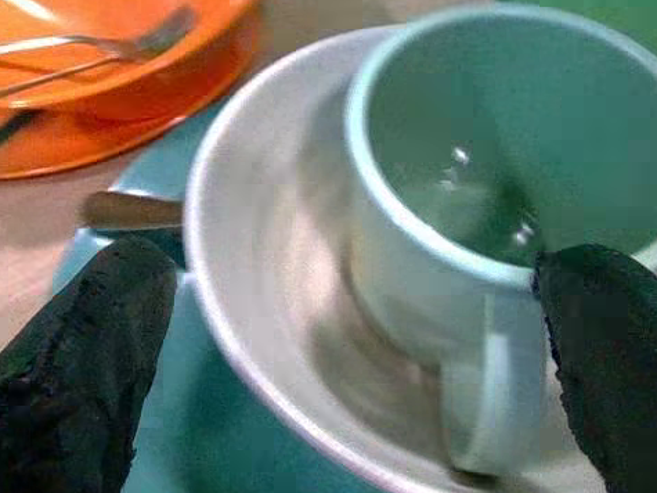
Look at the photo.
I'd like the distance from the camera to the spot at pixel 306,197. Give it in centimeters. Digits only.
18.0

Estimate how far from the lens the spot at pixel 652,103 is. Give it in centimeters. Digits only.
13.6

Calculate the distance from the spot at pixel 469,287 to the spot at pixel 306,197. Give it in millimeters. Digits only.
76

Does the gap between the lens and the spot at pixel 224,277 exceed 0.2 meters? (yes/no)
no

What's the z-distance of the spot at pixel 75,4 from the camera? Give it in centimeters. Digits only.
31.4

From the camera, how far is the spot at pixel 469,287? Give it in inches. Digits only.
4.6

